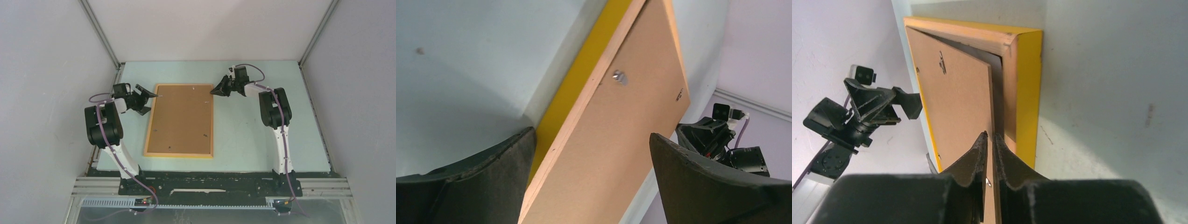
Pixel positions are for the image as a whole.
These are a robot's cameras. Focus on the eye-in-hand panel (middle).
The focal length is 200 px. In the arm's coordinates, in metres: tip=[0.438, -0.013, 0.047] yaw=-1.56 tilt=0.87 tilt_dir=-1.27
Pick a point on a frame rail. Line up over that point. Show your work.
Frame rail: at (583, 70)
Spot straight below the gripper: (576, 126)
Gap right in the image ≈ 0.015 m
Gap up in the image ≈ 0.041 m
Image right, in the arm's axes = (cos(yaw), sin(yaw)) = (cos(-1.56), sin(-1.56)) = (0.011, -1.000)
Image up, in the arm's axes = (-sin(yaw), cos(yaw)) = (1.000, 0.011)
Move = gap right · image right + gap up · image up = 0.015 · (0.011, -1.000) + 0.041 · (1.000, 0.011) = (0.041, -0.015) m
Goal = tip + move = (0.438, -0.013) + (0.041, -0.015) = (0.479, -0.028) m
Length of the move = √(0.041² + (-0.015)²) = 0.044 m
Lined up already (within 0.02 m)? 0.044 ≥ 0.02, so no
